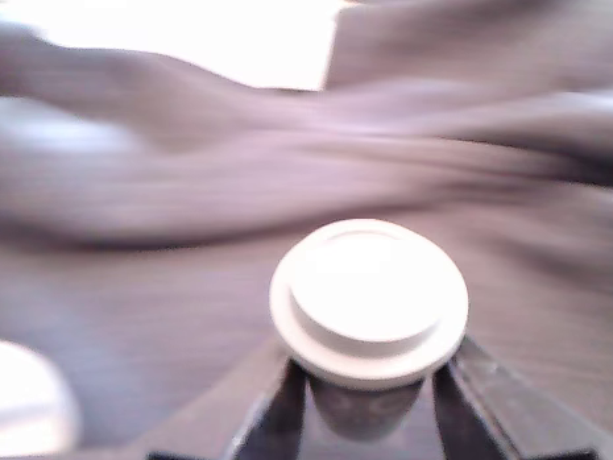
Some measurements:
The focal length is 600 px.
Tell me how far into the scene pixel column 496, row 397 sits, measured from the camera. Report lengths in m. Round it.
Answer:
The depth is 0.09 metres.
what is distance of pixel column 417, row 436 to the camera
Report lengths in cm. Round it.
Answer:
Close to 17 centimetres.
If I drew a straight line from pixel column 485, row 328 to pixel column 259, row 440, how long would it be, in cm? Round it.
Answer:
~12 centimetres
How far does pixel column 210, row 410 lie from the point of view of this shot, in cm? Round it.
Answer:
9 centimetres, roughly.
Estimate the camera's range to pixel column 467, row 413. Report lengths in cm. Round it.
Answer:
Roughly 10 centimetres.
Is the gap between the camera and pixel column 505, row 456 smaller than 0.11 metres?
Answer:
Yes.
